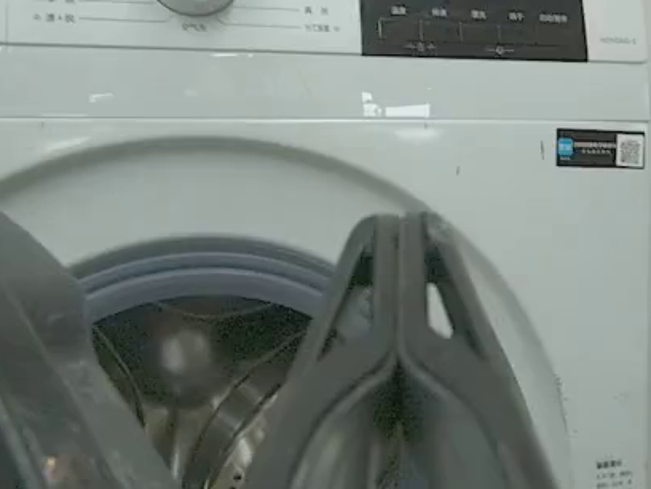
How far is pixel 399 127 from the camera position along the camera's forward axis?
0.47m

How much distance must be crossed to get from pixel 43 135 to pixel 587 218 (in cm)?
32.7

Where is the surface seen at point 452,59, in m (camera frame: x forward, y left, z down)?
(0.471, -0.077, -0.113)

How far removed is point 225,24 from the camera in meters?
0.46

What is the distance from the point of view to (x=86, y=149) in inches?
17.45

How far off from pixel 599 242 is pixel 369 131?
6.59 inches

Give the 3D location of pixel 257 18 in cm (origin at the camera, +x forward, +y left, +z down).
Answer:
(45.7, 4.1, -13.2)

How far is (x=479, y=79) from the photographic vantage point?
47.3 cm

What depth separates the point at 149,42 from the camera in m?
0.45

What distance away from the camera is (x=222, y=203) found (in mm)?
468

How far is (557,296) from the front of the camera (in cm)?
49.2

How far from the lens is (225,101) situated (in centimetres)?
45.5

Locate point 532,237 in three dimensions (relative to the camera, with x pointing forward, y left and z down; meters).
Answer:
(0.484, -0.130, -0.003)

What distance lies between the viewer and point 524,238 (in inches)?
19.01
